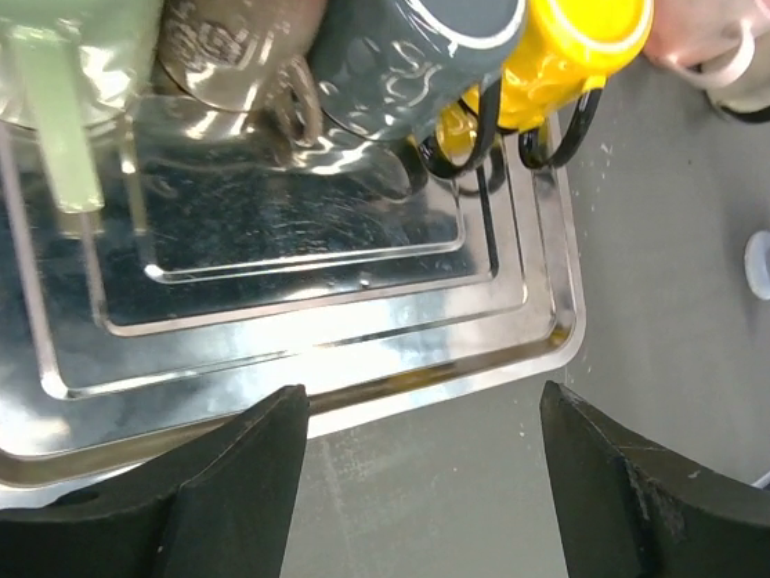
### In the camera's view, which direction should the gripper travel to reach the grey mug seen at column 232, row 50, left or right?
left

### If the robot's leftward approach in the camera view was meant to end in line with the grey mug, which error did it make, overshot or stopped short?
stopped short

